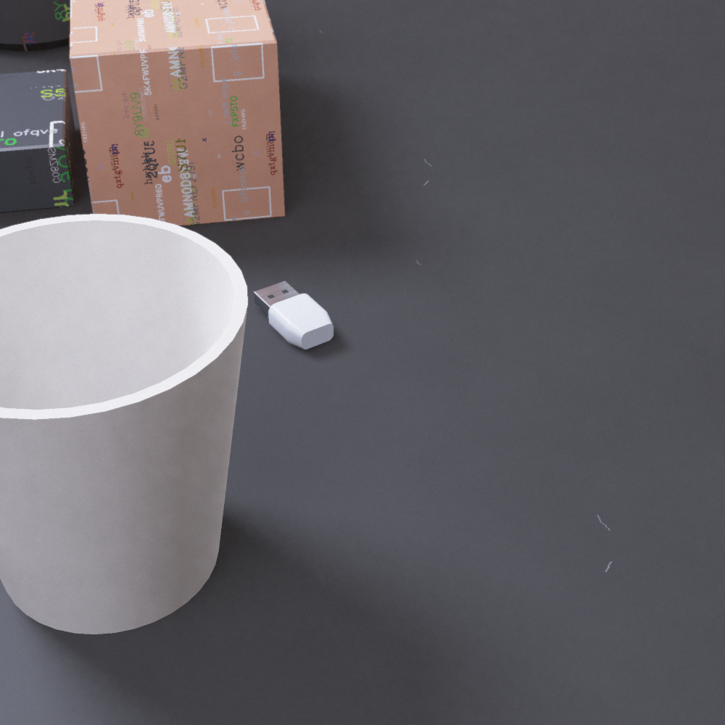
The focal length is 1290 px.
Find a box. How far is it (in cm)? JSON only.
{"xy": [179, 109], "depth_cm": 43.6}
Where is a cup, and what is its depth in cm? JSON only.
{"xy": [125, 463], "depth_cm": 27.1}
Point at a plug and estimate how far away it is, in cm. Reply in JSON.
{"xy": [294, 315], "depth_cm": 40.4}
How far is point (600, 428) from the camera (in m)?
0.374
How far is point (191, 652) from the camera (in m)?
0.308
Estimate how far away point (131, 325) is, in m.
0.330
